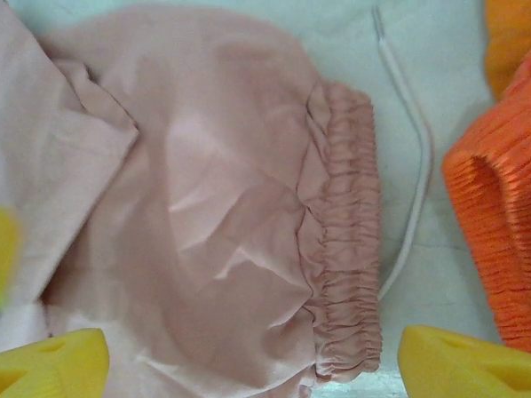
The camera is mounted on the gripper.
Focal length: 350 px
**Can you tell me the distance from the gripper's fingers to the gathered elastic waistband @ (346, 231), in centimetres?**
9.4 centimetres

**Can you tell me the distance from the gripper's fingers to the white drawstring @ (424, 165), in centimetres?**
14.9 centimetres

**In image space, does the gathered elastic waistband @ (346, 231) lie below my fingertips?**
no

